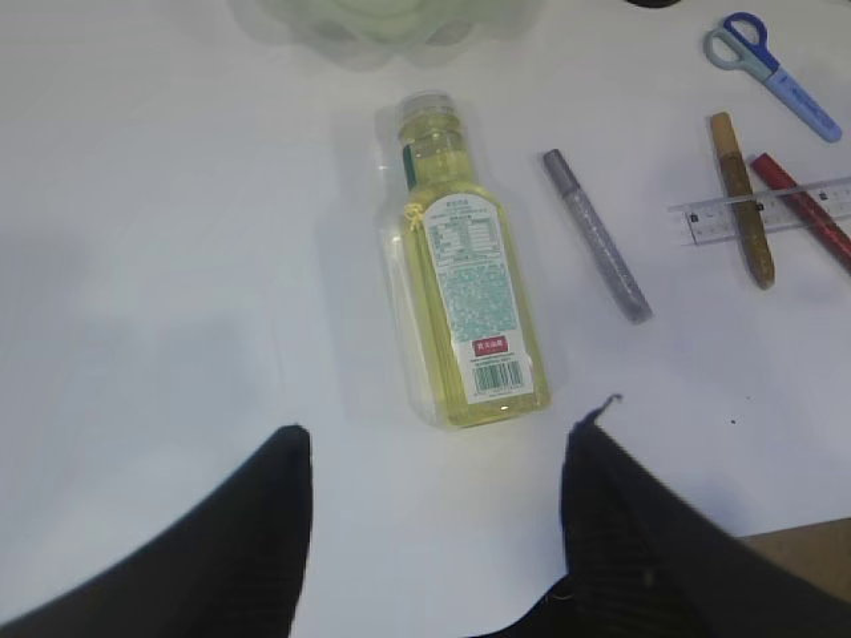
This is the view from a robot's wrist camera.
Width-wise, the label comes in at 3.9 centimeters.
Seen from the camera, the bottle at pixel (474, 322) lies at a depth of 35.2 centimeters.
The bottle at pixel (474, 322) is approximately 6.1 centimeters in width.
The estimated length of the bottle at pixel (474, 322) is 20.3 centimeters.
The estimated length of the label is 11.6 centimeters.
